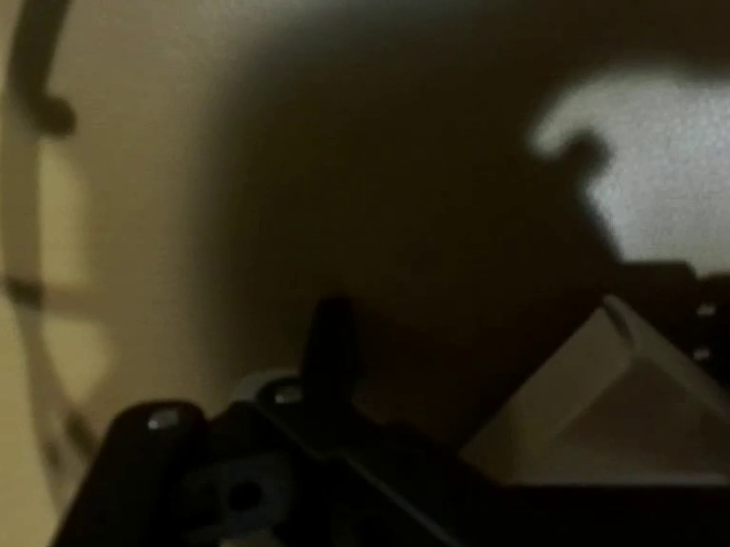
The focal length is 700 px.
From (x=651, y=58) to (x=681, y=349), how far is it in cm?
6.9

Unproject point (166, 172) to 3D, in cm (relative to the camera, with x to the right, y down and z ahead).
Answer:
(-5.1, -2.6, 18.4)

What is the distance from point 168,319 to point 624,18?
0.137 m

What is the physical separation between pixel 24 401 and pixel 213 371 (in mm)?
60

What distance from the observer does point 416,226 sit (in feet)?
0.566

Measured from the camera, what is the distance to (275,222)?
180 millimetres

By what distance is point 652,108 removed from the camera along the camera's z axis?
15.8cm

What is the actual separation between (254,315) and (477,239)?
2.44 inches

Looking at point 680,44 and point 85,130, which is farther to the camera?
point 85,130

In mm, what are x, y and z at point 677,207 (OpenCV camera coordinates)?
(74, -16, 161)

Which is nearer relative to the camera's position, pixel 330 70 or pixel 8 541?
pixel 330 70

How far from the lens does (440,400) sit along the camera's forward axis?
0.180m

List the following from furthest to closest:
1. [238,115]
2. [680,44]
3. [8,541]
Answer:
[8,541] → [238,115] → [680,44]

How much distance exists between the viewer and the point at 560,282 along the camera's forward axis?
0.168 metres

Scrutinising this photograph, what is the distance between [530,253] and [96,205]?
0.375 feet

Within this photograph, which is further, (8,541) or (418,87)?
(8,541)

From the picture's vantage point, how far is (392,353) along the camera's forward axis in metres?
0.180

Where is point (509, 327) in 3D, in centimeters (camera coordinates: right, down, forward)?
(3.6, 1.4, 17.2)

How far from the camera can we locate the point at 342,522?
97mm

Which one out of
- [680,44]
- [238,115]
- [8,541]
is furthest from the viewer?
[8,541]

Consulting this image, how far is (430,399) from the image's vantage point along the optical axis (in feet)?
0.590

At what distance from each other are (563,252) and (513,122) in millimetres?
34

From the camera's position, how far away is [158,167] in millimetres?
184
